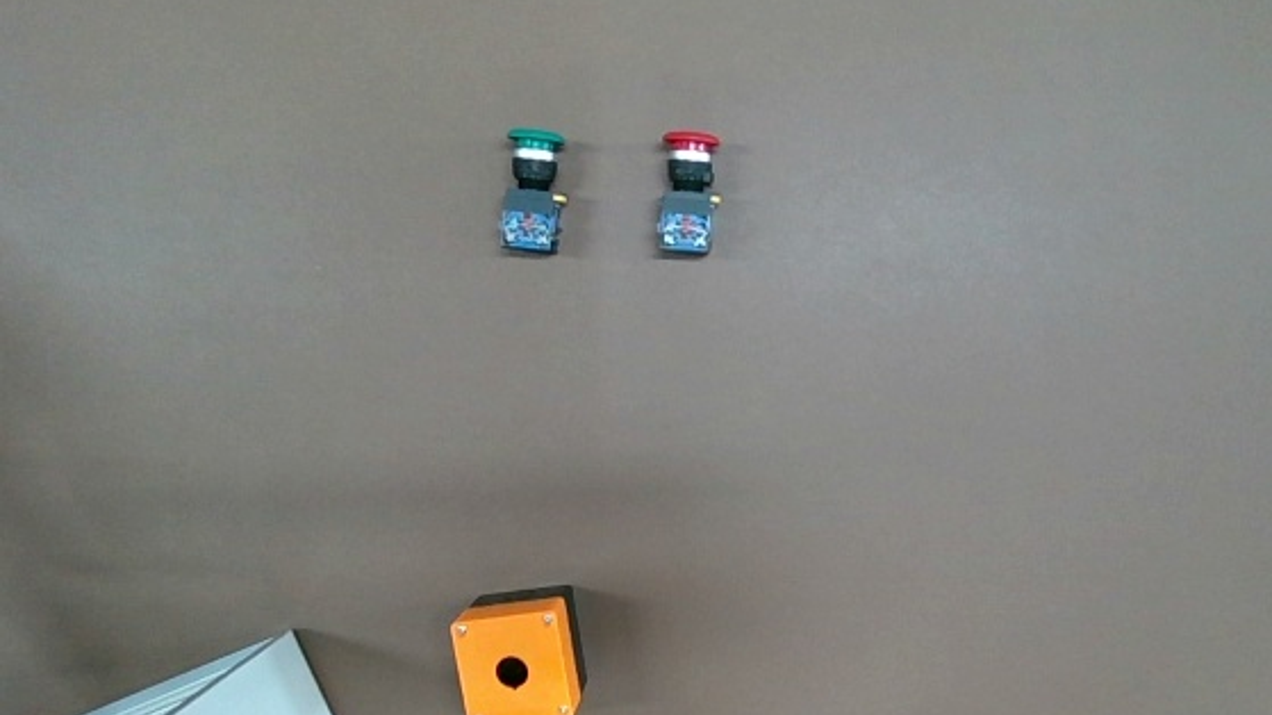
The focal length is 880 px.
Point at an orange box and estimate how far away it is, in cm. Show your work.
Position in the image: (517, 645)
Edge pixels: (459, 669), (578, 650)
Size in the image = sqrt((578 - 459)^2 + (669 - 650)^2) = 121 px
Actual size: about 8.0 cm
Distance = focal length * actual size / size in the image = 880 * 8.0 / 121 = 58.2 cm
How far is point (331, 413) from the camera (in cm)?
63.0
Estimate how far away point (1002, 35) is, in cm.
59.6
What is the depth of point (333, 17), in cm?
59.3
